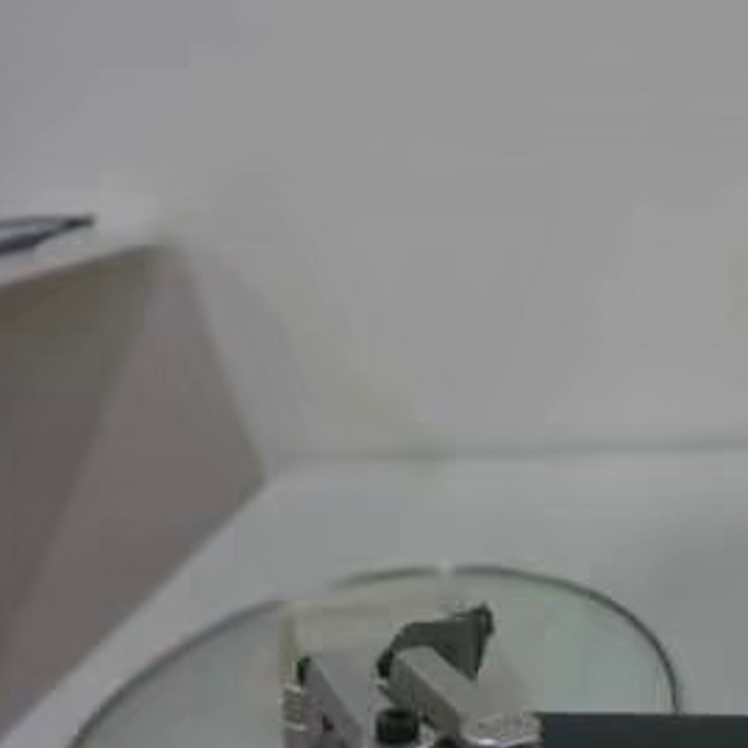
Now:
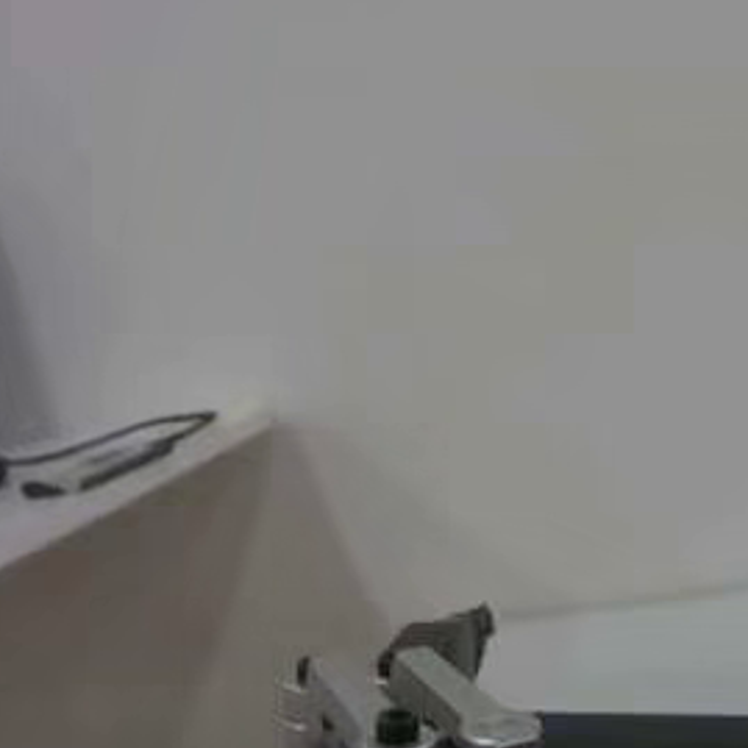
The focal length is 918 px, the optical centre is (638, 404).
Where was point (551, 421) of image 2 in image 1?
[443, 266]
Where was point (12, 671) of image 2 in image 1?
out of view
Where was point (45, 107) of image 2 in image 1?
out of view
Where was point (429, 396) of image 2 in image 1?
[321, 228]
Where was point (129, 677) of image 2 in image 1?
out of view
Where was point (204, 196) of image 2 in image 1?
out of view
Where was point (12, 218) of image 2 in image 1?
out of view
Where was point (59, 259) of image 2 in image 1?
out of view
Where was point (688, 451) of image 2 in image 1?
[574, 310]
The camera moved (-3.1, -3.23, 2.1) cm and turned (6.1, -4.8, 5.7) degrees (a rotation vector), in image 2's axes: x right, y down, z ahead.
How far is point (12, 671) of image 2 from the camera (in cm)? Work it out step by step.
Same point in image 1: out of view, so can't triangulate
Depth ~ 81.2 cm
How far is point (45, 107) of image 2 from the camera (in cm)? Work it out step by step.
Same point in image 1: out of view, so can't triangulate
Depth ~ 70.4 cm
